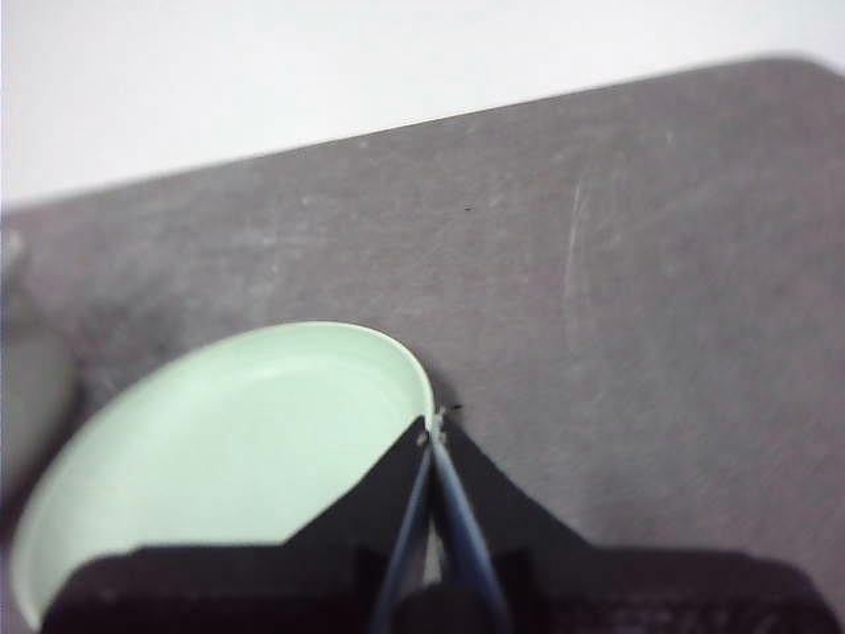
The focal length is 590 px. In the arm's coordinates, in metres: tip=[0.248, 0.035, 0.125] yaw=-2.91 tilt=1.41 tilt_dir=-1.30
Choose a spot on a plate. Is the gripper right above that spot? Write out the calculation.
Plate: pixel (239, 441)
Where the gripper would land: below the image
Offset right in the image ≈ -0.131 m
Offset up in the image ≈ 0.141 m
Image right, in the arm's axes = (cos(yaw), sin(yaw)) = (cos(-2.91), sin(-2.91)) = (-0.973, -0.230)
Image up, in the arm's axes = (-sin(yaw), cos(yaw)) = (0.230, -0.973)
Move = offset right * image right + offset up * image up = -0.131 * (-0.973, -0.230) + 0.141 * (0.230, -0.973) = (0.160, -0.107) m
Target = tip + move = (0.248, 0.035) + (0.160, -0.107) = (0.408, -0.072) m
Distance to move = sqrt(0.160^2 + (-0.107)^2) = 0.192 m
Lined up (within 0.02 m)? 0.192 >= 0.02, so no
